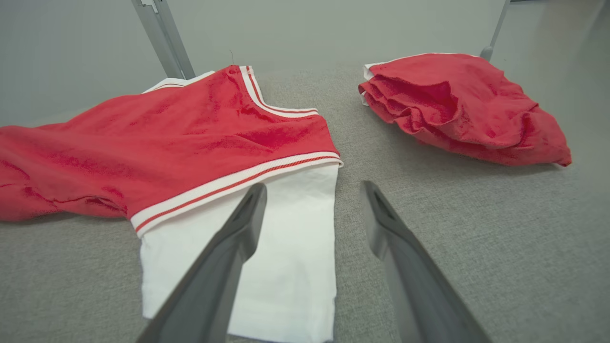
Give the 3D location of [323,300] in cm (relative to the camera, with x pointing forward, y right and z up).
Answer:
(13.3, 1.2, -7.4)

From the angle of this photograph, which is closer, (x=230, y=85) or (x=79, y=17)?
(x=230, y=85)

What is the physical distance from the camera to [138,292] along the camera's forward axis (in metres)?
0.145

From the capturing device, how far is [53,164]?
18.6 cm

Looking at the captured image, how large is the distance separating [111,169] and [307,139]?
162 millimetres

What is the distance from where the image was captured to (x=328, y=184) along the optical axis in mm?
181

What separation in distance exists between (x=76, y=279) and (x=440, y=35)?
94.9cm

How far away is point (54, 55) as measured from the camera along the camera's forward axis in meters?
0.570

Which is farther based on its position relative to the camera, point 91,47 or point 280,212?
point 91,47

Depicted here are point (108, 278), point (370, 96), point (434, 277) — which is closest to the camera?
point (434, 277)

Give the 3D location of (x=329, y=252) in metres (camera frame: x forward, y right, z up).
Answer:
(0.152, 0.017, -0.053)

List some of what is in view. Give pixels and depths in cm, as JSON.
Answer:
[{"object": "sleeve", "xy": [285, 247], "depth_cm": 15.4}]

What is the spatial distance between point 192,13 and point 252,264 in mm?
685

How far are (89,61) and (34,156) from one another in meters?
0.594

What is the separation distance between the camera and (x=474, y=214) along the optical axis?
0.167 m

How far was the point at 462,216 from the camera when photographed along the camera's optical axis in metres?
0.166

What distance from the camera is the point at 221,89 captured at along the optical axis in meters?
0.301

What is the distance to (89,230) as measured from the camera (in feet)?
0.583
